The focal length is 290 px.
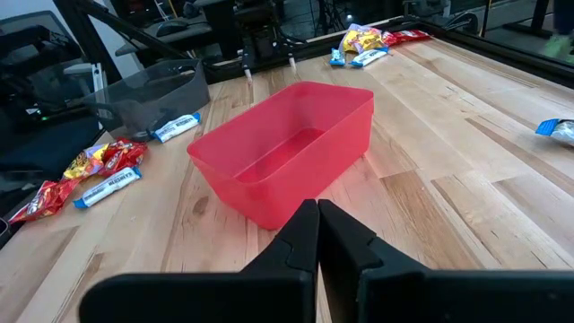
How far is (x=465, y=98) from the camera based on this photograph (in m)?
0.40

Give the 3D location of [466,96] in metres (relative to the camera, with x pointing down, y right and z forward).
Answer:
(-0.090, 0.242, 0.400)

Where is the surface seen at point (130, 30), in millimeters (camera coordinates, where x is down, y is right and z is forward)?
(-283, -349, 619)

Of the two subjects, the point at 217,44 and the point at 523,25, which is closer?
the point at 217,44

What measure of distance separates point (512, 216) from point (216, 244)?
0.26 m

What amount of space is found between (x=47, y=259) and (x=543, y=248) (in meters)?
0.46

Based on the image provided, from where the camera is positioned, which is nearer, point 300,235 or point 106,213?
point 300,235

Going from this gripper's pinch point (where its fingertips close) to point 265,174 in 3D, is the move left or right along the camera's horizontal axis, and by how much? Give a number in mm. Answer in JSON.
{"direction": "left", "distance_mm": 43}

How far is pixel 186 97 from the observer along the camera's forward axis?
0.55 meters

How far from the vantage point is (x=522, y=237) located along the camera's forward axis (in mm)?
218

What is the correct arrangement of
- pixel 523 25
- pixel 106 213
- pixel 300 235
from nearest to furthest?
pixel 300 235, pixel 106 213, pixel 523 25

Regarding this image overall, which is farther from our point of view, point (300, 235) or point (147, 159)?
point (147, 159)

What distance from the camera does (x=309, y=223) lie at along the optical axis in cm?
8.2

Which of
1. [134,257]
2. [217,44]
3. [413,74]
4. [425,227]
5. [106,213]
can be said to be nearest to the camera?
[425,227]

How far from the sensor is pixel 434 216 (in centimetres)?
25.1

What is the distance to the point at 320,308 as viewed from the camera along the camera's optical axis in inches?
8.21

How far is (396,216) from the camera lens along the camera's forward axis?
0.26 m

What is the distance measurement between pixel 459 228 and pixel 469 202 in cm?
3.3

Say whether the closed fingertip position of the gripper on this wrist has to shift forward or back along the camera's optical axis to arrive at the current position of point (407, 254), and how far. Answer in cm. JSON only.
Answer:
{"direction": "forward", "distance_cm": 11.8}

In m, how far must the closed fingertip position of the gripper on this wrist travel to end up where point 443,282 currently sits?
0.07

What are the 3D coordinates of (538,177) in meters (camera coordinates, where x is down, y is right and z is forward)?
(0.014, 0.224, 0.261)

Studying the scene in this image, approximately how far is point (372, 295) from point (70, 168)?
20.71 inches

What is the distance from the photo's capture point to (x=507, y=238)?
220 millimetres

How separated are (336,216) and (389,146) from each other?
28.0cm

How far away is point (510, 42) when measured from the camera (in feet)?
8.74

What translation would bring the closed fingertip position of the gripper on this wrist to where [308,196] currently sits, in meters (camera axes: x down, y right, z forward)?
(0.016, 0.005, 0.179)

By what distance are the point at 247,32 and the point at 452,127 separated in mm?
499
